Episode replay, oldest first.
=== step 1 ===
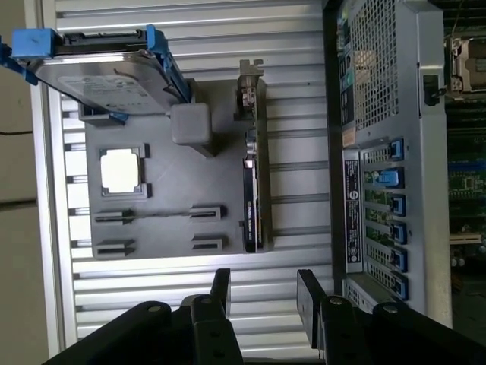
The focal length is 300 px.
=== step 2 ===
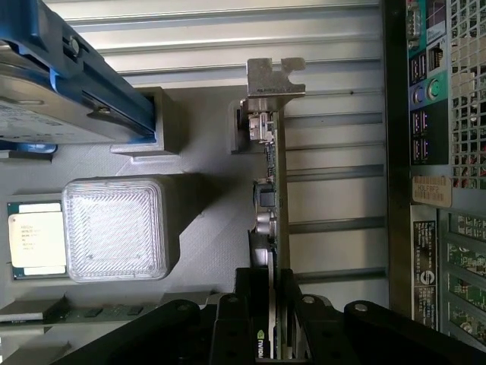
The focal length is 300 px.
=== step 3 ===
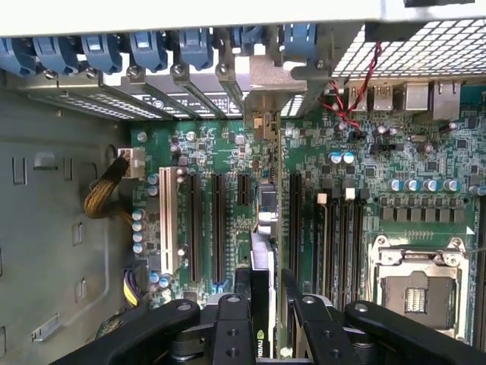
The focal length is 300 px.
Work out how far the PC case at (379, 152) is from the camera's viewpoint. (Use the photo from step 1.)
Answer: ~0.261 m.
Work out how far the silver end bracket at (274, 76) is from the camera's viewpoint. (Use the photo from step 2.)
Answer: ~0.128 m.
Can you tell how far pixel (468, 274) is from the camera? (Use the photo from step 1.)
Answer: ~0.328 m.
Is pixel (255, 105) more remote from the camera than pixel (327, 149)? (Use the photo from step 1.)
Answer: Nope.
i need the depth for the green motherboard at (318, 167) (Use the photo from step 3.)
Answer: ~0.234 m.
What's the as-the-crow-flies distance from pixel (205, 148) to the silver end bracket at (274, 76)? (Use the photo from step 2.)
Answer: ~0.099 m.
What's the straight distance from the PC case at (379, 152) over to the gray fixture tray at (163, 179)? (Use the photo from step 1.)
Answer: ~0.234 m.
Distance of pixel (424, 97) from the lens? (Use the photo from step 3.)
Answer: ~0.196 m.
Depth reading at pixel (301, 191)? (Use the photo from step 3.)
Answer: ~0.232 m.
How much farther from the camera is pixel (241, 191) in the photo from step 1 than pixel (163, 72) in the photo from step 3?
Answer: 0.225 m.
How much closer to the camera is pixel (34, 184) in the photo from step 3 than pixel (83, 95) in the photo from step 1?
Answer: 0.118 m.
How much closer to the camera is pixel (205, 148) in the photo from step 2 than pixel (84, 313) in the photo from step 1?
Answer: 0.152 m.
